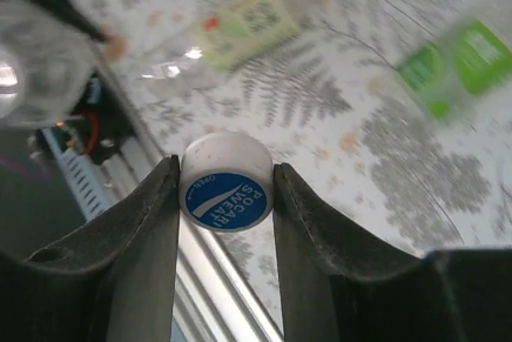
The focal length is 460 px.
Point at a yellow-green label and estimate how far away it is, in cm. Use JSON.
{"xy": [255, 19], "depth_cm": 45.4}
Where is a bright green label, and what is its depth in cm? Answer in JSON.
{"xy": [455, 66], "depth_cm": 35.3}
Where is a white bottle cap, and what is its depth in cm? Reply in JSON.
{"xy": [226, 195], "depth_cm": 13.8}
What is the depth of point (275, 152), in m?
0.471
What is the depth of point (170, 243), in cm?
8.1
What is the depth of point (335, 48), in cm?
46.4
